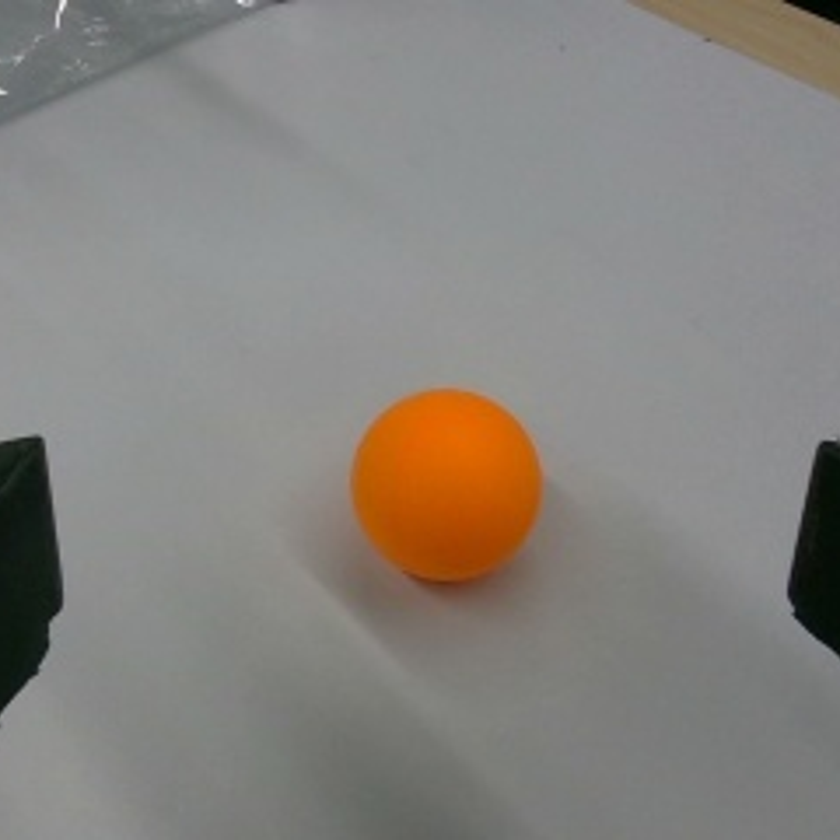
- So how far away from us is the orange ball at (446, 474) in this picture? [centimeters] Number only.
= 14.3
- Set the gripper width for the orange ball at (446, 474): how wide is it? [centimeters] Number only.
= 3.8
